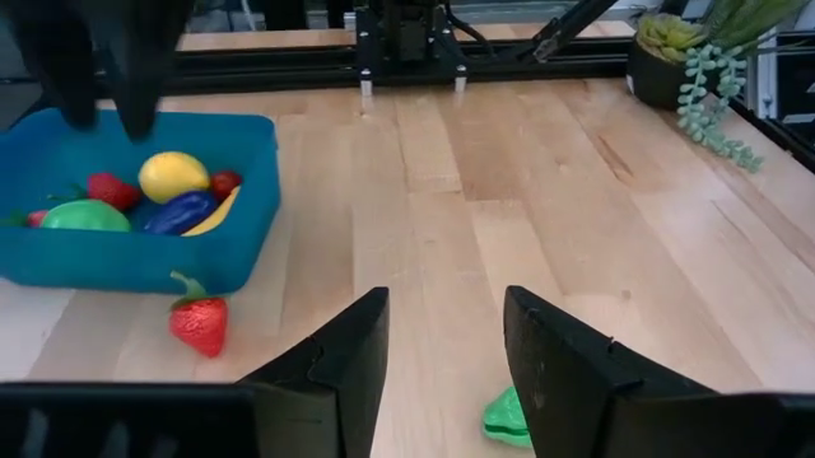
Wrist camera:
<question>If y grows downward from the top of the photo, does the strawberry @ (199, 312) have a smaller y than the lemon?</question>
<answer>no</answer>
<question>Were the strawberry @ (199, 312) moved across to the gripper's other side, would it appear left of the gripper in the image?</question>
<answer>no</answer>
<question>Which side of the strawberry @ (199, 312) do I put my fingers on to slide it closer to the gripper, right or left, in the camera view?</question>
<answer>left</answer>
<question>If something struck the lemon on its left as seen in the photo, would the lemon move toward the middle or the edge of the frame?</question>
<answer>the middle</answer>
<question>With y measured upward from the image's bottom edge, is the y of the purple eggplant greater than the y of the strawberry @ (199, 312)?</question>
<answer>yes</answer>
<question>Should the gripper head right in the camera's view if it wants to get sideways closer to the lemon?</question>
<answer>no</answer>
